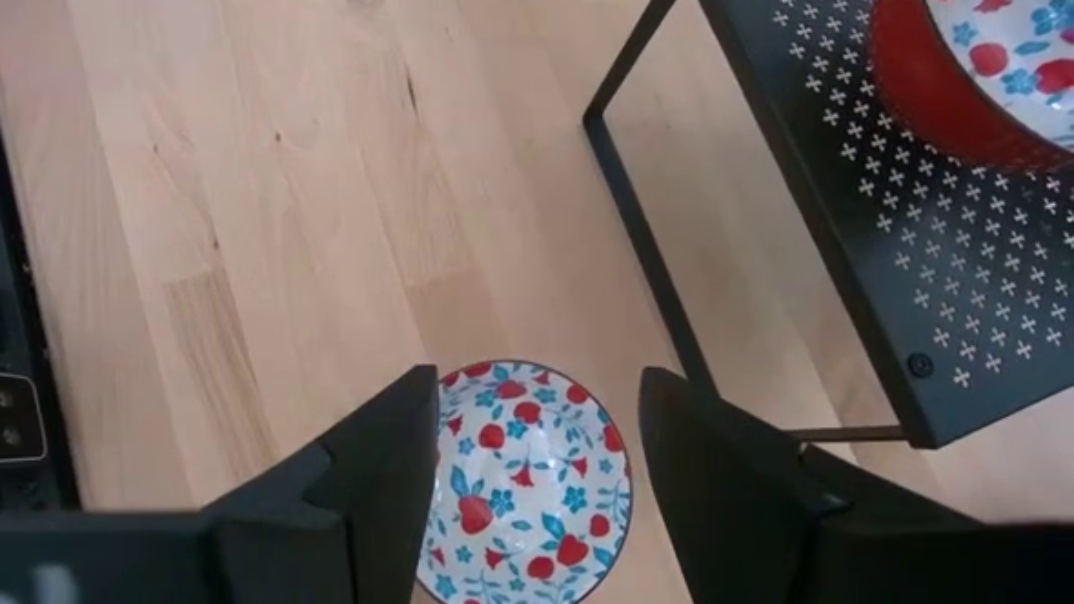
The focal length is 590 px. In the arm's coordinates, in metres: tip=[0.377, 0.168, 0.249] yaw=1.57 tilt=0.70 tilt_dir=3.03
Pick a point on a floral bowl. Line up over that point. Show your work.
Floral bowl: pixel (526, 466)
Where the gripper would land: (468, 470)
Offset right in the image ≈ 0.033 m
Offset up in the image ≈ 0.003 m
Image right, in the arm's axes = (cos(yaw), sin(yaw)) = (cos(1.57), sin(1.57)) = (0.001, 1.000)
Image up, in the arm's axes = (-sin(yaw), cos(yaw)) = (-1.000, 0.001)
Move = offset right * image right + offset up * image up = 0.033 * (0.001, 1.000) + 0.003 * (-1.000, 0.001) = (-0.003, 0.033) m
New position = tip + move = (0.377, 0.168) + (-0.003, 0.033) = (0.374, 0.201) m
Length of the move = sqrt((-0.003)^2 + 0.033^2) = 0.033 m
Lined up before the move (within 0.02 m)? 0.033 >= 0.02, so no
